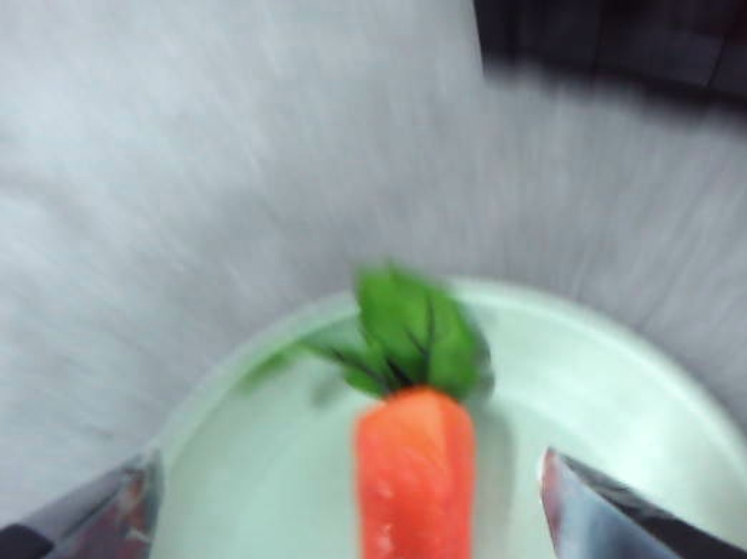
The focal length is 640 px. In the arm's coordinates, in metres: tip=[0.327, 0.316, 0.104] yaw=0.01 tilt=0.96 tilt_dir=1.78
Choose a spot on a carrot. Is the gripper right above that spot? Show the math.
Carrot: at (414, 516)
Where the gripper would land: (407, 540)
Gap right in the image ~ 0.003 m
Gap up in the image ~ 0.006 m
Image right, in the arm's axes = (cos(yaw), sin(yaw)) = (cos(0.01), sin(0.01)) = (1.000, 0.010)
Image up, in the arm's axes = (-sin(yaw), cos(yaw)) = (-0.010, 1.000)
Move = gap right * image right + gap up * image up = 0.003 * (1.000, 0.010) + 0.006 * (-0.010, 1.000) = (0.003, 0.006) m
New position = tip + move = (0.327, 0.316) + (0.003, 0.006) = (0.330, 0.322) m
Distance to move = sqrt(0.003**2 + 0.006**2) = 0.007 m
Lined up (within 0.02 m)? 0.007 < 0.02, so yes
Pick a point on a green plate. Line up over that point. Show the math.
Green plate: at (242, 543)
Where the gripper would land: (407, 540)
Gap right in the image ~ -0.065 m
Gap up in the image ~ 0.011 m
Image right, in the arm's axes = (cos(yaw), sin(yaw)) = (cos(0.01), sin(0.01)) = (1.000, 0.010)
Image up, in the arm's axes = (-sin(yaw), cos(yaw)) = (-0.010, 1.000)
Move = gap right * image right + gap up * image up = -0.065 * (1.000, 0.010) + 0.011 * (-0.010, 1.000) = (-0.065, 0.010) m
New position = tip + move = (0.327, 0.316) + (-0.065, 0.010) = (0.262, 0.326) m
Distance to move = sqrt((-0.065)**2 + 0.010**2) = 0.066 m
Already lined up (within 0.02 m)? 0.066 >= 0.02, so no
